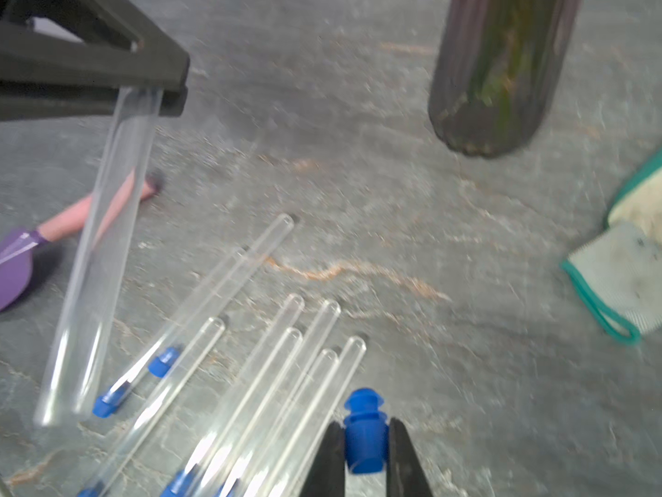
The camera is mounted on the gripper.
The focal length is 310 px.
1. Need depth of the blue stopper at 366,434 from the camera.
approximately 8.6 cm
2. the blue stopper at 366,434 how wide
approximately 1.2 cm
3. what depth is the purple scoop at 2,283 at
approximately 28.7 cm
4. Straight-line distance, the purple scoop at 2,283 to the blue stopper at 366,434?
approximately 39.0 cm
